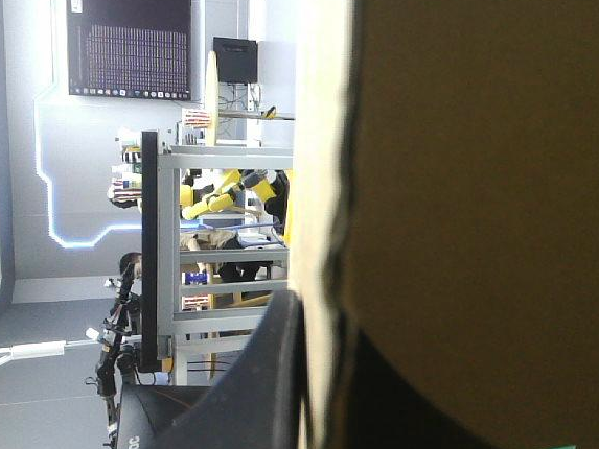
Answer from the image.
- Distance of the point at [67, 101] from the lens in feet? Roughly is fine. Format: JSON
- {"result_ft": 18}
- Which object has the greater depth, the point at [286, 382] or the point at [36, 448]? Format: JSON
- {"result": "point at [36, 448]"}
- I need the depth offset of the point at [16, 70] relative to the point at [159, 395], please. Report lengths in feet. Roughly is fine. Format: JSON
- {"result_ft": 10}
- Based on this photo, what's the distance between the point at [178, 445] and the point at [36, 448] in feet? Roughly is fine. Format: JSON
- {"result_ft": 16}
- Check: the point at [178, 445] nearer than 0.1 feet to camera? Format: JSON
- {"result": false}
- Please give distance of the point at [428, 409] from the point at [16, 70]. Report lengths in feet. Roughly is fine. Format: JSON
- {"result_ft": 21}
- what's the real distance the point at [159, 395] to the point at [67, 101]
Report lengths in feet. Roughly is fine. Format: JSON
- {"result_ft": 14}
